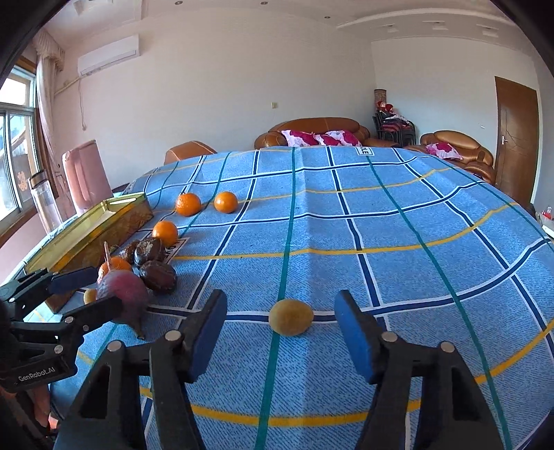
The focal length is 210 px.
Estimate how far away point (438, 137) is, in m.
2.484
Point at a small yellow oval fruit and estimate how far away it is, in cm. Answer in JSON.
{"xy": [290, 317], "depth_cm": 13.0}
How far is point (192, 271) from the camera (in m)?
0.211
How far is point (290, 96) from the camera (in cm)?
261.7
